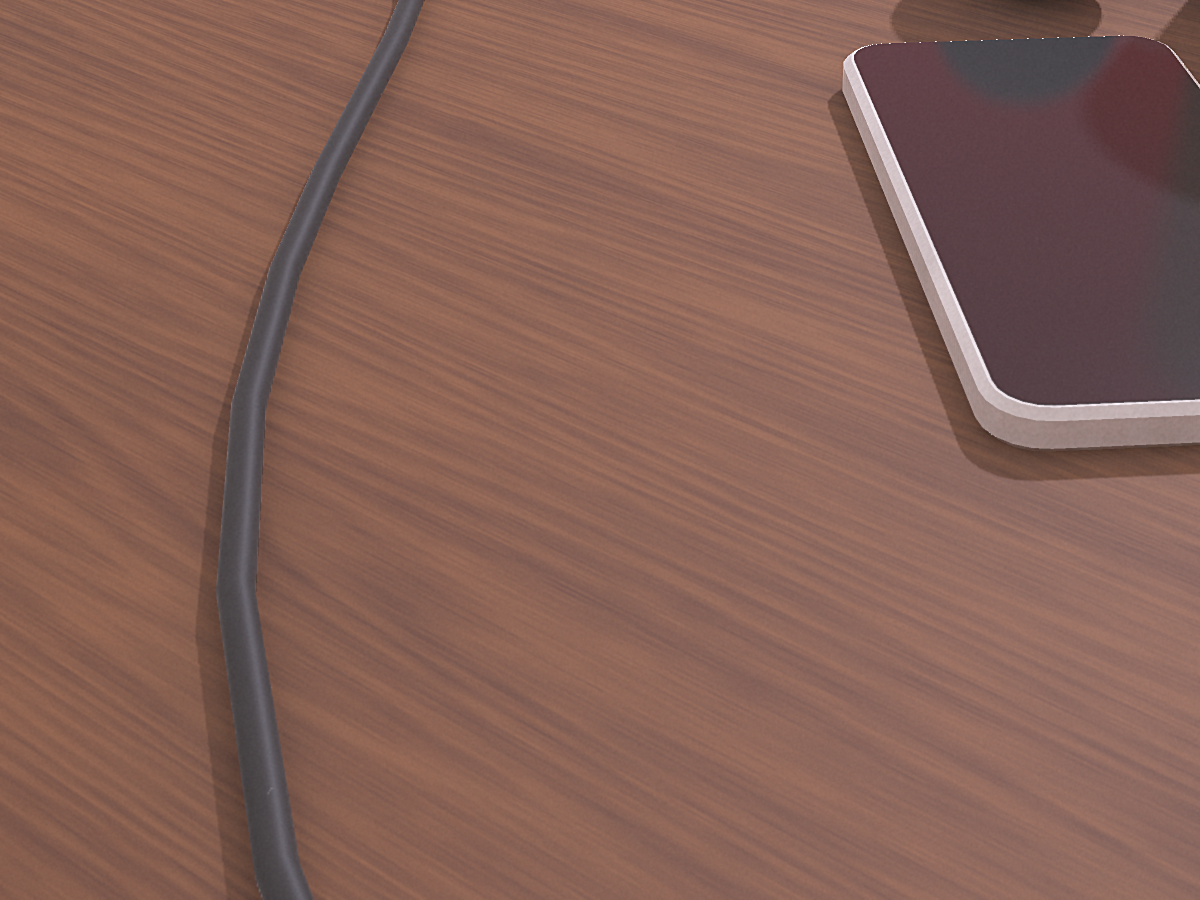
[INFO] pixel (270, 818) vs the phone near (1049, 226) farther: phone near (1049, 226)
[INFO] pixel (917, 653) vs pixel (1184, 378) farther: pixel (1184, 378)
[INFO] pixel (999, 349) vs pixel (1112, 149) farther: pixel (1112, 149)
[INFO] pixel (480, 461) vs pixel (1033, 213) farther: pixel (1033, 213)
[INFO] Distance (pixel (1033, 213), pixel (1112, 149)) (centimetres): 3.2
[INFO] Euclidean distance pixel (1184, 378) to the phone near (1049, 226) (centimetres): 5.2
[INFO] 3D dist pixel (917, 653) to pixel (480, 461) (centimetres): 7.6
